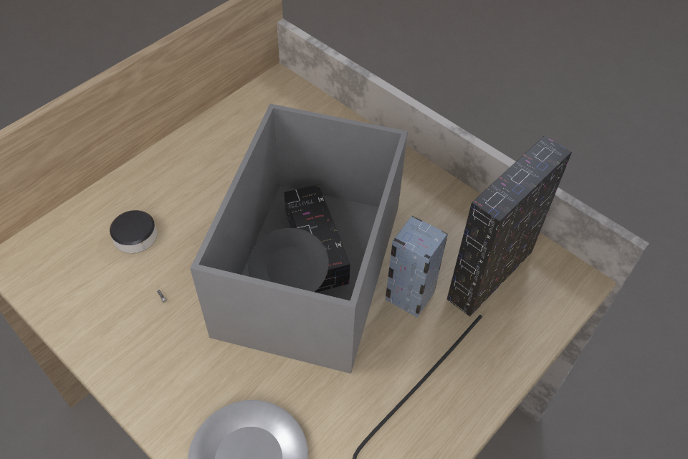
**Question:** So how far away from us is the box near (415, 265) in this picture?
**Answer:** 1.16 m

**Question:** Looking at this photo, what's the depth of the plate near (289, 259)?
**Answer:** 1.26 m

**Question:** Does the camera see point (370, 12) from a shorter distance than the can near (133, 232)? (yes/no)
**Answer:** no

